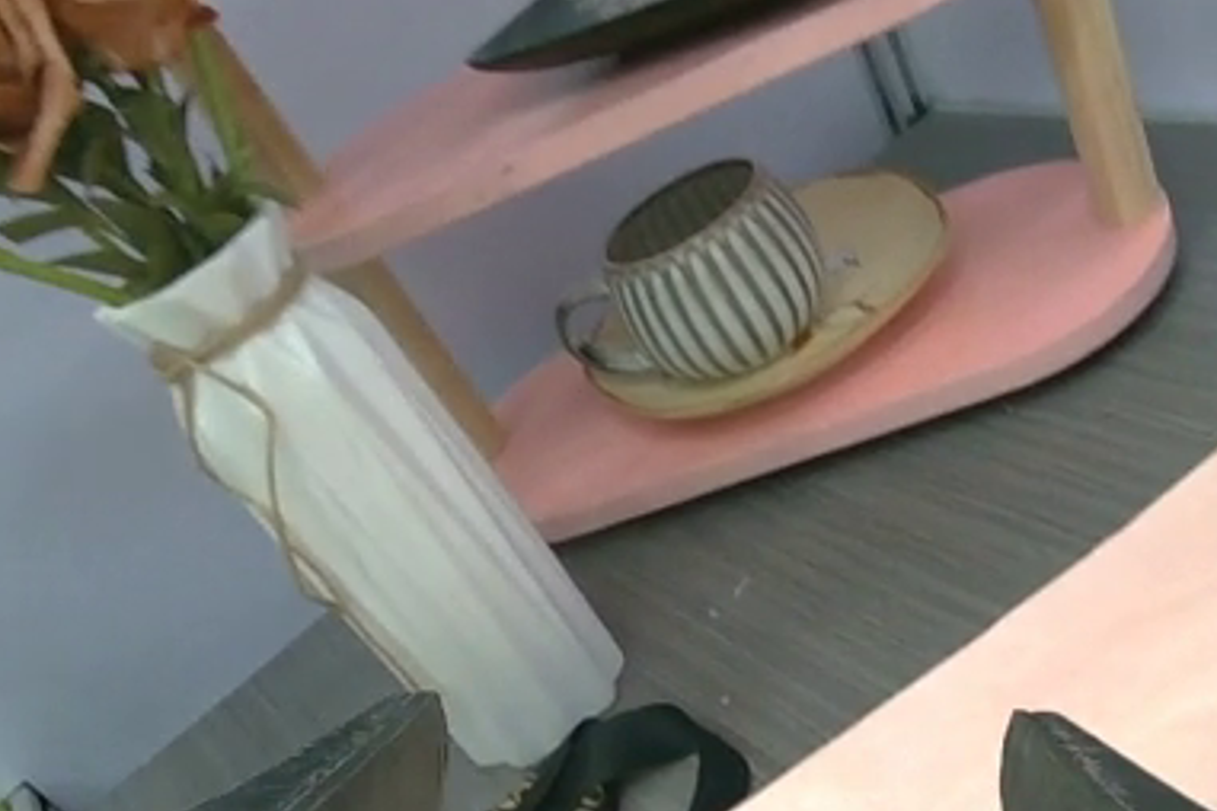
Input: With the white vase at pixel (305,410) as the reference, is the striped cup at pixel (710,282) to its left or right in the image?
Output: right
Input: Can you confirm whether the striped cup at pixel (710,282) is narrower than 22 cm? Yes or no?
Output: yes
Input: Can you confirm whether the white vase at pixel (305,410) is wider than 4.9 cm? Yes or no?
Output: yes
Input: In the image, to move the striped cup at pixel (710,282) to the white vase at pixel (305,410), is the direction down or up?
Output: down
